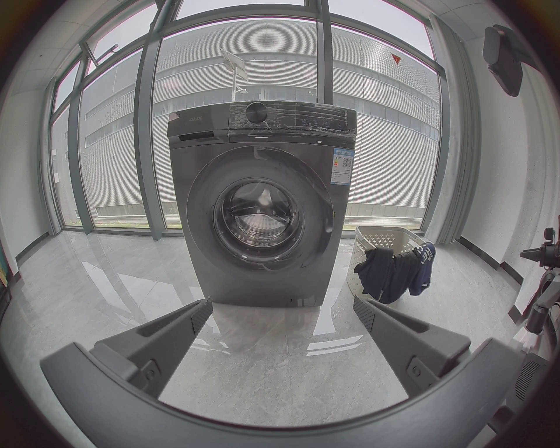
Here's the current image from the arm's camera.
Which is at a greater distance from the camera, the washing machine at <262, 205> or pixel <156, 288>? Reply in plain English. Answer: Of the washing machine at <262, 205> and pixel <156, 288>, the one with the larger depth is pixel <156, 288>.
Estimate depth: pixel <164, 254>. Use meters. Reply in plain English. Answer: The camera is separated from pixel <164, 254> by 1.033 meters.
depth of pixel <368, 111>
Use meters. Reply in plain English. Answer: Seen from the camera, pixel <368, 111> lies at a depth of 0.980 meters.
Tell me how far into the scene pixel <370, 184> sits, measured from the camera. Use meters. Reply in plain English. Answer: Relative to the camera, pixel <370, 184> sits at a depth of 1.256 meters.
Guess how far pixel <239, 327> is from the lens. Use meters. Reply in plain English. Answer: Pixel <239, 327> appears at a camera distance of 0.582 meters.
Is pixel <169, 222> less than 0.8 meters away from where the picture was taken? Answer yes or no. Answer: No.
How far does pixel <262, 322> lie from the point of view of this shot? Use meters. Reply in plain English. Answer: The depth of pixel <262, 322> is 0.618 meters.
